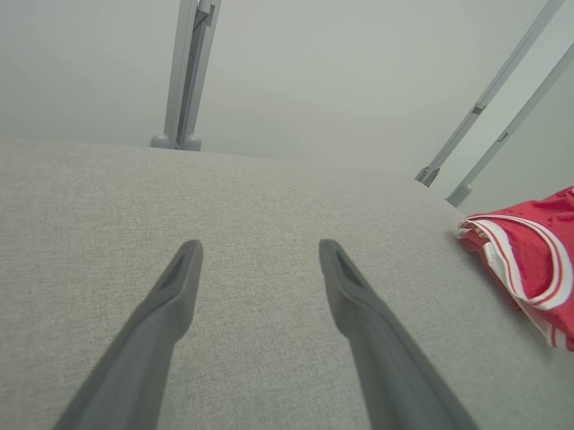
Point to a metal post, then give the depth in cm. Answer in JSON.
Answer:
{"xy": [189, 71], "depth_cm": 55.8}

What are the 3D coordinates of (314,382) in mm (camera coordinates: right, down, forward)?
(16, 102, 182)

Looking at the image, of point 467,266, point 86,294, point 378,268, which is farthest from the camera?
point 467,266

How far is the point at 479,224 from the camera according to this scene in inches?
15.13

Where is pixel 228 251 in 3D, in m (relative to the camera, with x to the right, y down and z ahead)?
(-0.047, 0.029, 0.235)

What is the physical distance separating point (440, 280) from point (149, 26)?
0.57 metres

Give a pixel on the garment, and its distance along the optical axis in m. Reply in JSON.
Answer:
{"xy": [558, 257], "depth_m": 0.345}

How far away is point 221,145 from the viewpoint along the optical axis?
709 mm

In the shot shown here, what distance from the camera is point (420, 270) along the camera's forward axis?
328 millimetres

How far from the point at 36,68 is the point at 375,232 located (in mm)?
565

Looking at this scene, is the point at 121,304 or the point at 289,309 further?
the point at 289,309

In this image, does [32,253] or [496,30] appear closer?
[32,253]

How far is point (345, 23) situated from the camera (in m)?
0.63

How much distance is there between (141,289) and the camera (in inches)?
7.15

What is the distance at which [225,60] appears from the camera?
57.4 centimetres

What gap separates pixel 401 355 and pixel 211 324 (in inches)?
5.64

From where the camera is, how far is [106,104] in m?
0.51

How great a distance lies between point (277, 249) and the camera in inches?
10.21

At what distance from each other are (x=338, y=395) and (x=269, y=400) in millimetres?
45
